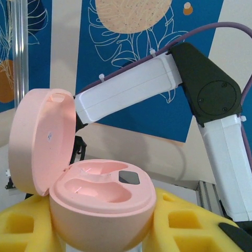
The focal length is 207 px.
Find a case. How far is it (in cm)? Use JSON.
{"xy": [100, 210], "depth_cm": 6.0}
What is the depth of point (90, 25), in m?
0.693
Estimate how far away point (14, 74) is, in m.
0.807
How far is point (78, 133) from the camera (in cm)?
82.3
